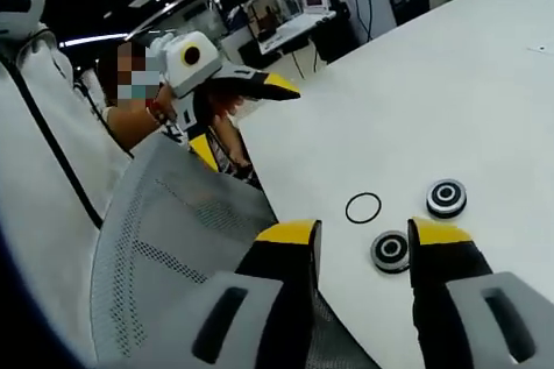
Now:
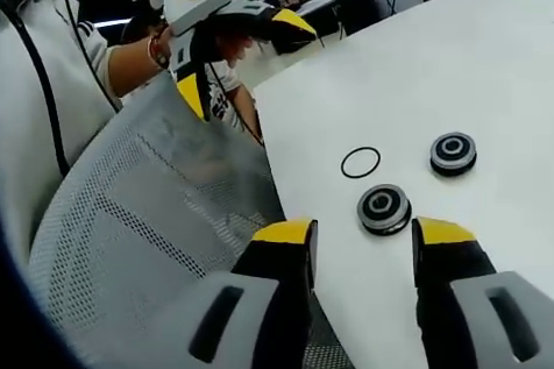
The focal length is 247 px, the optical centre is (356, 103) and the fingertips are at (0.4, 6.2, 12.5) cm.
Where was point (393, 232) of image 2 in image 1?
[403, 269]
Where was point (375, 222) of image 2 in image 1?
[387, 264]
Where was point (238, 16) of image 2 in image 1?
[230, 80]
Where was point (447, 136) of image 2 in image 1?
[441, 183]
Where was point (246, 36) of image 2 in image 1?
[236, 96]
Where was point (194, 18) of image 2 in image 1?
[194, 82]
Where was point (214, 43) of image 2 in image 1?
[208, 101]
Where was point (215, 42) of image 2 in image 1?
[208, 100]
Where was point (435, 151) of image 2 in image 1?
[431, 198]
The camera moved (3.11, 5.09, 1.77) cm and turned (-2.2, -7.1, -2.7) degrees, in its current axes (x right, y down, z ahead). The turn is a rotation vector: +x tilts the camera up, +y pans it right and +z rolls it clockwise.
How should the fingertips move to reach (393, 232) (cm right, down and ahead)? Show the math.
In image 1: (403, 269)
Lens distortion: too large to triangulate
Estimated depth ≈ 17.1 cm
Right of the camera ≈ 2.9 cm
Down from the camera ≈ 9.9 cm
From the fingertips = (right, down, depth) - fingertips = (2.9, 9.9, 17.1) - (0.4, 6.2, 12.5) = (2.5, 3.7, 4.6) cm
Between the fingers? no
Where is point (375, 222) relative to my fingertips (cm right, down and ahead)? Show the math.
In image 1: (387, 264)
Lens distortion: too large to triangulate
Estimated depth ≈ 17.1 cm
Right of the camera ≈ 1.4 cm
Down from the camera ≈ 9.0 cm
From the fingertips = (right, down, depth) - fingertips = (1.4, 9.0, 17.1) - (0.4, 6.2, 12.5) = (1.0, 2.8, 4.6) cm
Between the fingers? no
